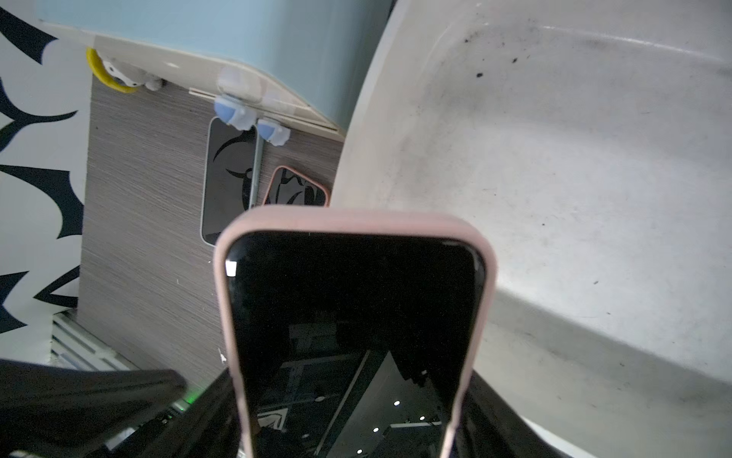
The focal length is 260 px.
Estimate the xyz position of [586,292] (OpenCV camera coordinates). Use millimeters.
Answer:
(187, 48, 209)

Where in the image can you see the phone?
[353,302]

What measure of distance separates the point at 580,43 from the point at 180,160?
1.454 ft

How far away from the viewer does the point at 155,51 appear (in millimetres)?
134

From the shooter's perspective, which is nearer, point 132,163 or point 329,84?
point 329,84

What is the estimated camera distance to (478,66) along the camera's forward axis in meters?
0.215

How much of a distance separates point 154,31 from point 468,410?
0.195 m

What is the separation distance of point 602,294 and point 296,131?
1.036 ft

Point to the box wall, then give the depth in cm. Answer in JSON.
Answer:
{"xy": [555, 158], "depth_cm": 20.3}

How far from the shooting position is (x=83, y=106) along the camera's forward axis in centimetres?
38.9

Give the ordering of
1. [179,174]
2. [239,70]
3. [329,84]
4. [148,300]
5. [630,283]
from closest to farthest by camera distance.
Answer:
[239,70], [329,84], [630,283], [179,174], [148,300]

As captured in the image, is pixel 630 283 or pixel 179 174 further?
pixel 179 174

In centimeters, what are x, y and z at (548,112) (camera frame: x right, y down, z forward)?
(15.1, -8.6, 20.2)

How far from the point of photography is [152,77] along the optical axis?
0.312 m

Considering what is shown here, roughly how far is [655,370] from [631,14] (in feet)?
0.809

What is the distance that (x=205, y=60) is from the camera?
123mm

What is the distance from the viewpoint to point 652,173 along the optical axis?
0.607ft

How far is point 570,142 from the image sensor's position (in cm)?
19.8

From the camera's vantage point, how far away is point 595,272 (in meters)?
0.205
